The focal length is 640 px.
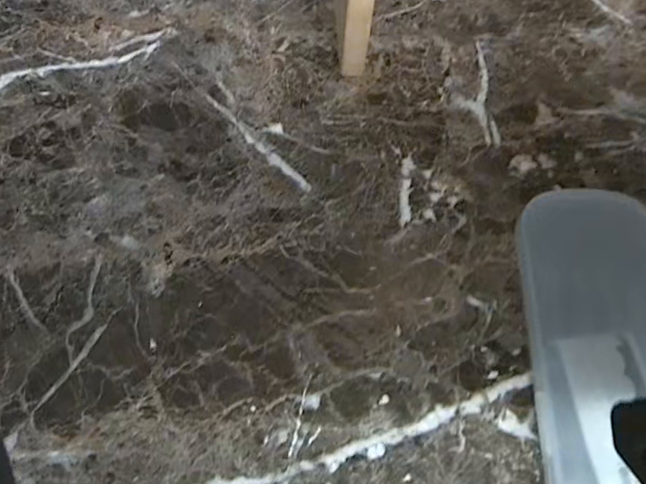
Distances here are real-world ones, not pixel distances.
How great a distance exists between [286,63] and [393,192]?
0.330ft

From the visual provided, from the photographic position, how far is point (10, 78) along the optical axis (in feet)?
1.220

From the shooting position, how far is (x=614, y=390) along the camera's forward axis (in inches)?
12.81

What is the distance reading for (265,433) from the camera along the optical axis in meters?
0.317

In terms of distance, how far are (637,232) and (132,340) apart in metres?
0.269

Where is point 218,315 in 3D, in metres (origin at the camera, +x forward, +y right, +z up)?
(0.333, -0.052, -0.031)

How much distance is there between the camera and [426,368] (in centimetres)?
32.7

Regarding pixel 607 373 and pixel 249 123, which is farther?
pixel 249 123

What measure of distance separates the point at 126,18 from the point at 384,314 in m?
0.231

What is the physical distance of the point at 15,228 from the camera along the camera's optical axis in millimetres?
344

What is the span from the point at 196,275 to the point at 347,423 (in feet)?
0.327

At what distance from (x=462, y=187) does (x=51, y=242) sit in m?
0.220

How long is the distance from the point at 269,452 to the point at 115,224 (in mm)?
132

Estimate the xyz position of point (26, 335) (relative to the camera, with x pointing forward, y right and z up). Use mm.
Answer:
(328, -142, -39)

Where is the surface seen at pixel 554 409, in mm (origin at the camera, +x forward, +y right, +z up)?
(322, 110, -71)

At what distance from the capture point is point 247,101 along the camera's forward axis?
1.222ft

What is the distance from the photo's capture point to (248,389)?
0.323 m

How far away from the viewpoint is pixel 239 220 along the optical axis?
13.73 inches

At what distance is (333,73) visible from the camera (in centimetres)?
38.0

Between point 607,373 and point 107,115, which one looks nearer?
point 607,373
